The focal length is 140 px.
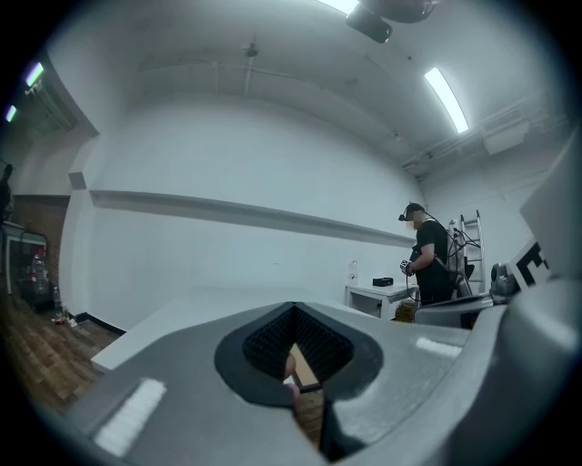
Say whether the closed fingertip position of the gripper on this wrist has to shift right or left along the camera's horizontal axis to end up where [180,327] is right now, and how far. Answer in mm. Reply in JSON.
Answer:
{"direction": "left", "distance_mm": 402}

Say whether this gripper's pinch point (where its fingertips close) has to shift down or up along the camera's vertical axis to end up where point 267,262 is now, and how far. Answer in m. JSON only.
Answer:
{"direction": "down", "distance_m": 0.215}

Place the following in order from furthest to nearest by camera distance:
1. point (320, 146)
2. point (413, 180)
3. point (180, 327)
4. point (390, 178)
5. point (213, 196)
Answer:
point (413, 180)
point (390, 178)
point (320, 146)
point (213, 196)
point (180, 327)

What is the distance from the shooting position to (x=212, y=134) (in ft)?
3.598

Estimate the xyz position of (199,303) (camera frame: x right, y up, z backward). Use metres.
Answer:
(-0.492, -0.373, -0.604)

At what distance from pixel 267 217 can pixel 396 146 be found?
251.8cm

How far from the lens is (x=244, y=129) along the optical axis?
3.988 feet

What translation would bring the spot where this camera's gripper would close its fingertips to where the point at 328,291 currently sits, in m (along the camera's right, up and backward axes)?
(0.392, -0.581, -1.291)

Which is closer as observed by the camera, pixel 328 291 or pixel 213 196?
pixel 213 196

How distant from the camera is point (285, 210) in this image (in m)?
1.232

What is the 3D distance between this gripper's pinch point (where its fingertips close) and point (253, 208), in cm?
118.7

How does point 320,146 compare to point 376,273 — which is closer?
point 320,146

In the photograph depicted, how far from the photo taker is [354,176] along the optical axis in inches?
63.79

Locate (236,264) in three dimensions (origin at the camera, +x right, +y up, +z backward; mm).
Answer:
(-484, -272, -1144)

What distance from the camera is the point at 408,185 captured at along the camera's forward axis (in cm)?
218.9

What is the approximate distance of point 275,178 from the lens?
4.100ft

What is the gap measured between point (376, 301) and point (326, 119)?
269.0 centimetres

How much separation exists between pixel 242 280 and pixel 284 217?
716 mm

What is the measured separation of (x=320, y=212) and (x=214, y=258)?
108.3 cm

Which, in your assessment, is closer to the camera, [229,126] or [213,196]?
[213,196]

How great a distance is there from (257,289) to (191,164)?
1271 mm

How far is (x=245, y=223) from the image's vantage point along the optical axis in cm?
122.4

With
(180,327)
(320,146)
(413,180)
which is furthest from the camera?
(413,180)

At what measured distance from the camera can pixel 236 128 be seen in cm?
119.0

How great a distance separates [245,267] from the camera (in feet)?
3.825

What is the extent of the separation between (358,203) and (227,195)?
1446 millimetres

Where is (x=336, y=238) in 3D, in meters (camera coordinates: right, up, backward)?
(0.504, -0.051, -1.527)
